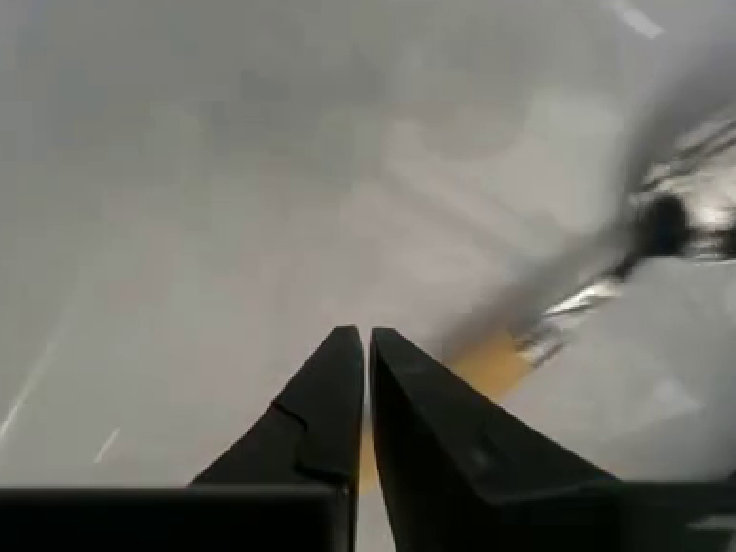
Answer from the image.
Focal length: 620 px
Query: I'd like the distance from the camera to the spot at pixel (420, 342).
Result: around 6.3 in
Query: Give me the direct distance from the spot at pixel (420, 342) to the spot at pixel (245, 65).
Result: around 3.2 in
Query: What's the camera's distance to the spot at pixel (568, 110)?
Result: around 5.3 in
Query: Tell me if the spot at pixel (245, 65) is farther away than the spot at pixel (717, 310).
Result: no
